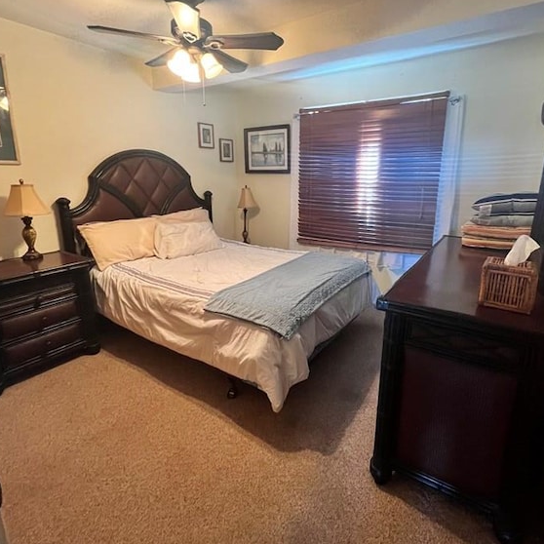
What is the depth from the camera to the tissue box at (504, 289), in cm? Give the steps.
Opposite edges: (479, 281), (537, 288)
Actual size across the view ≈ 20.9 cm
Apparent size = √((537 − 479)² + (288 − 281)²) = 58 px
Focal length ≈ 340 px
Depth = focal length × actual size / apparent size = 340 × 20.9 / 58 = 122.5 cm
